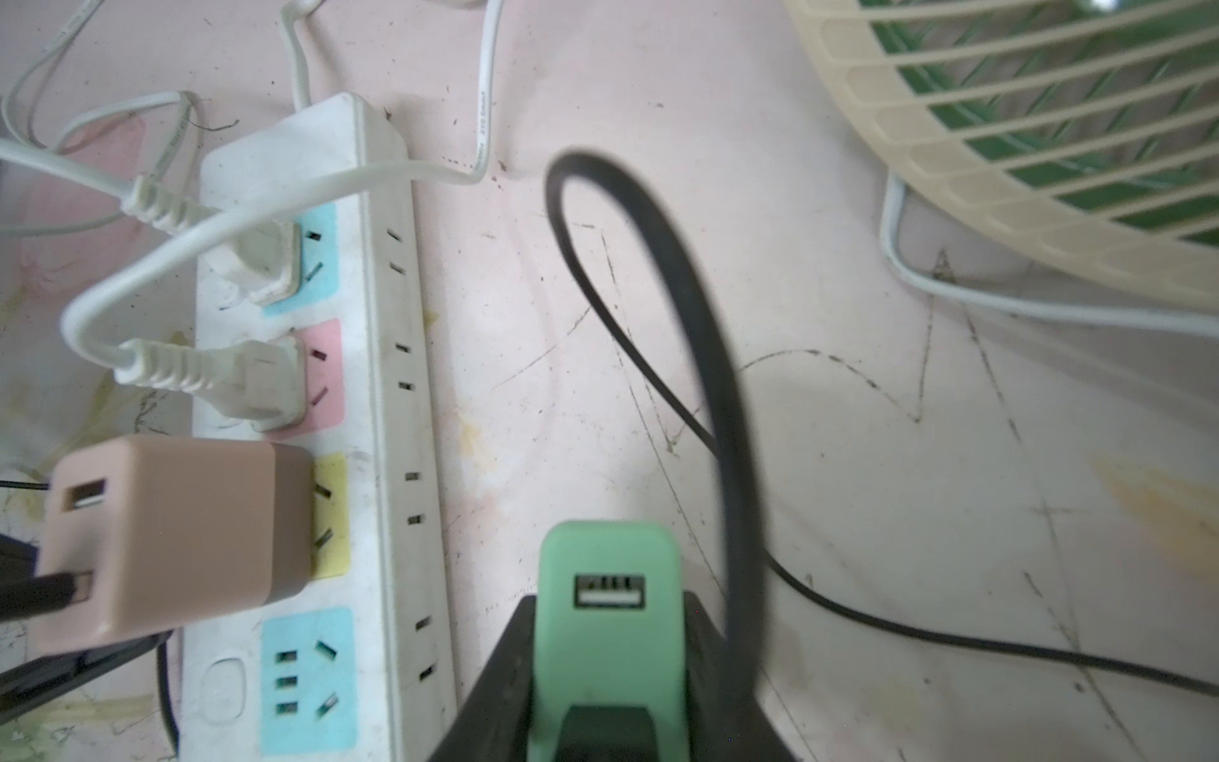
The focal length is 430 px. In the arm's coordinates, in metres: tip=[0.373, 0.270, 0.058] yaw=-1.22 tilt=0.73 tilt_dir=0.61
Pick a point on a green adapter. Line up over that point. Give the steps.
Green adapter: at (611, 617)
Spot straight below the gripper: (606, 621)
Error right in the picture ≈ 0.006 m
Error up in the picture ≈ 0.006 m
Picture right, in the arm's axes = (cos(yaw), sin(yaw)) = (cos(-1.22), sin(-1.22)) = (0.344, -0.939)
Picture up, in the arm's axes = (-sin(yaw), cos(yaw)) = (0.939, 0.344)
Move = error right × picture right + error up × picture up = 0.006 × (0.344, -0.939) + 0.006 × (0.939, 0.344) = (0.008, -0.004) m
Target = tip + move = (0.373, 0.270) + (0.008, -0.004) = (0.381, 0.266) m
Distance to move = √(0.008² + (-0.004)²) = 0.009 m
Lined up to begin with (within 0.02 m)? 0.009 < 0.02, so yes
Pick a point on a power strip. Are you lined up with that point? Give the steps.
Power strip: at (349, 649)
Spot straight below the gripper: (606, 621)
Error right in the picture ≈ -0.078 m
Error up in the picture ≈ -0.015 m
Picture right, in the arm's axes = (cos(yaw), sin(yaw)) = (cos(-1.22), sin(-1.22)) = (0.344, -0.939)
Picture up, in the arm's axes = (-sin(yaw), cos(yaw)) = (0.939, 0.344)
Move = error right × picture right + error up × picture up = -0.078 × (0.344, -0.939) + (-0.015) × (0.939, 0.344) = (-0.041, 0.068) m
Target = tip + move = (0.373, 0.270) + (-0.041, 0.068) = (0.332, 0.338) m
Distance to move = √((-0.041)² + 0.068²) = 0.079 m
Lined up (within 0.02 m)? 0.079 ≥ 0.02, so no
